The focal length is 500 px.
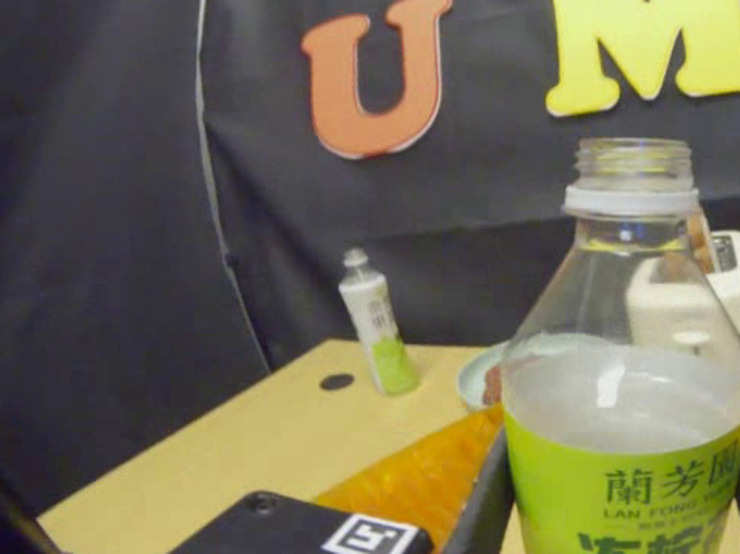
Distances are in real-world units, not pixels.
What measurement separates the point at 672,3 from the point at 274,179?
2.533 feet

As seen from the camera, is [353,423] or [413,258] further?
[413,258]

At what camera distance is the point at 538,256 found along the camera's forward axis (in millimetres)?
709

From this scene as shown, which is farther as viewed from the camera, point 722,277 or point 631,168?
point 722,277

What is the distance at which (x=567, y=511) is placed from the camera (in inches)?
3.96

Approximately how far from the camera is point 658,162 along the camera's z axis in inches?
3.73

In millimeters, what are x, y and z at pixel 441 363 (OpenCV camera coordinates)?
(97, 143, 723)

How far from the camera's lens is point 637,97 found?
56.6cm

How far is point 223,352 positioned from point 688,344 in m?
1.032

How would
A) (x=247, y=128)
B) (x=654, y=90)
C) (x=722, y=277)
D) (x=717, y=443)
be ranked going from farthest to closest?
(x=247, y=128)
(x=654, y=90)
(x=722, y=277)
(x=717, y=443)

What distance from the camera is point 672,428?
85 mm

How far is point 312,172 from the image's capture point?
2.979ft

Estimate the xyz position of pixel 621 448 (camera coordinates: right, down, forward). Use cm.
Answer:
(4.7, 4.3, 8.9)

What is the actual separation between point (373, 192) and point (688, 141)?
20.37 inches

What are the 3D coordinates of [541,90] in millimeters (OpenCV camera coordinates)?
(234, -312, 645)

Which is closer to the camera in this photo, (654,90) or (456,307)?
(654,90)

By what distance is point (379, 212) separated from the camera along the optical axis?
84.9 cm

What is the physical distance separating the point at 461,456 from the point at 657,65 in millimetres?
668

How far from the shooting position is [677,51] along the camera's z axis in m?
0.514

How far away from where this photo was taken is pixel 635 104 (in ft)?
1.868

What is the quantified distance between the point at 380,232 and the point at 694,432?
784 mm

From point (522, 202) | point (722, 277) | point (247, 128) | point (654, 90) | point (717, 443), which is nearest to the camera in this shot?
point (717, 443)

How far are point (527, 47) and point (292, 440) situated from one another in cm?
69.6
